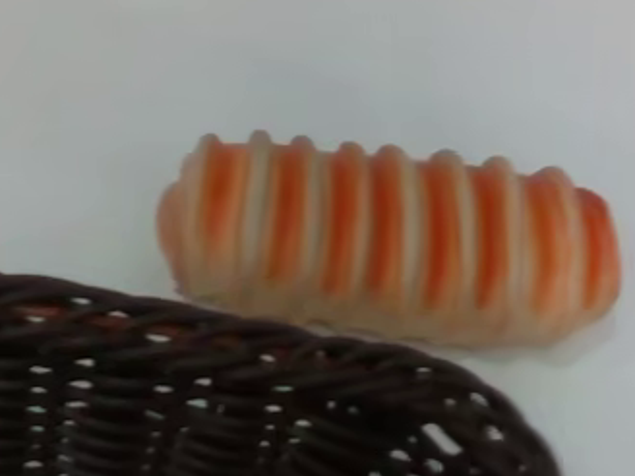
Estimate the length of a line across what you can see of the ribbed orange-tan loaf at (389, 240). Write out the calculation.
Physical span ≈ 14.3 cm
Endpoints: (157, 212), (621, 268)
Apparent span = sqrt((621 - 157)^2 + (268 - 212)^2) = 467 px
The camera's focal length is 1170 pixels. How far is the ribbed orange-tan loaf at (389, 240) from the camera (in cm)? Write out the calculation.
Distance from the camera = focal length * physical span / apparent span = 1170 * 14.3 / 467 = 35.8 cm
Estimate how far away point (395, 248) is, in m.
0.337
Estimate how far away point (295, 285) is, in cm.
33.3
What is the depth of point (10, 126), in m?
0.383
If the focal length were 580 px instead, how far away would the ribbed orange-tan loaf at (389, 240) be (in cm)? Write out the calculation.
Distance from the camera = focal length * physical span / apparent span = 580 * 14.3 / 467 = 17.8 cm
